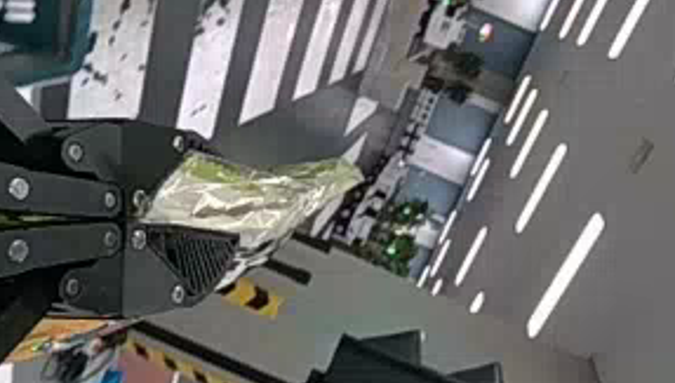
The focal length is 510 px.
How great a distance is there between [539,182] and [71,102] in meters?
5.742

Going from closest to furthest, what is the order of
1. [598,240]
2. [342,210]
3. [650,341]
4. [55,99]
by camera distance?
1. [55,99]
2. [650,341]
3. [598,240]
4. [342,210]

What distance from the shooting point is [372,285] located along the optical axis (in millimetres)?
3071

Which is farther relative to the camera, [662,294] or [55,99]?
[662,294]

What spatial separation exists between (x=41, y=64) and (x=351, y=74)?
5492 millimetres

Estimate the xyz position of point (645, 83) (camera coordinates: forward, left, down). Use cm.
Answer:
(422.0, -270.7, -95.8)

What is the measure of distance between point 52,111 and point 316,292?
155.3 cm

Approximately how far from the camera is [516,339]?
3.000 m

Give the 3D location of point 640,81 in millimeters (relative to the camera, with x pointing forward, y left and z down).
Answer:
(4325, -2728, -1002)

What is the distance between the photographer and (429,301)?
309.9 cm

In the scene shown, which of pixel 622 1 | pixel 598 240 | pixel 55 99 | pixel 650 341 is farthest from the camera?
pixel 622 1

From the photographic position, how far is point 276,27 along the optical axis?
3.255 m

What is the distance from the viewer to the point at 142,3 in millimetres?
2000

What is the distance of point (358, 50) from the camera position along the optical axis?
18.321 ft

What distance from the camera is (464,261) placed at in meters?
9.252

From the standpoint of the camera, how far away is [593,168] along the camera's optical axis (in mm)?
4577

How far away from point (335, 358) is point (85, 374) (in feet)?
4.916

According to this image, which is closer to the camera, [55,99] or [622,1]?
[55,99]

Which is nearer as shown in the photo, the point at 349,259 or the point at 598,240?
the point at 349,259

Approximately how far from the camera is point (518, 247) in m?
5.961

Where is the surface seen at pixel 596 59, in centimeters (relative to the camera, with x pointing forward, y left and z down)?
(625.7, -332.0, -169.7)

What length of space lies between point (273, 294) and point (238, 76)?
4.177 feet

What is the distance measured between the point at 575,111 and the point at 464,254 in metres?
4.136
